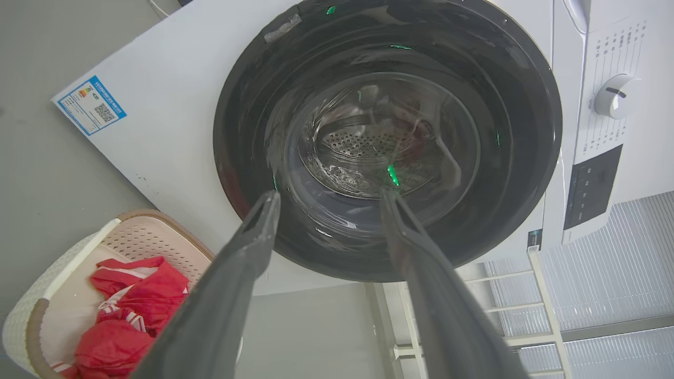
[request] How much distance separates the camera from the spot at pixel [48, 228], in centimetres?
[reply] Depth: 38.2 centimetres.
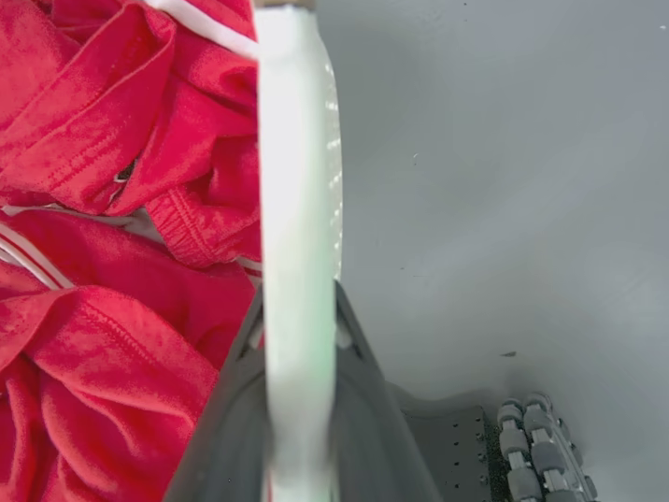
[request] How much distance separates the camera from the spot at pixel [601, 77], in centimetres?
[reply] Depth: 36.1 centimetres.
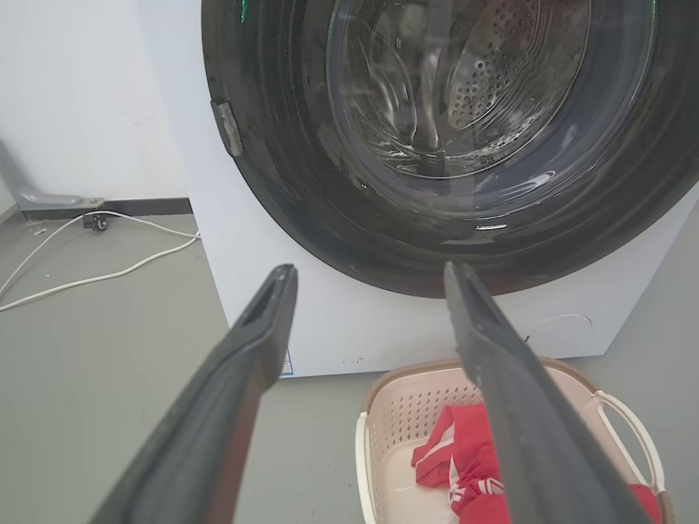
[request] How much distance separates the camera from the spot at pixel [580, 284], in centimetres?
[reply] Depth: 51.9 centimetres.
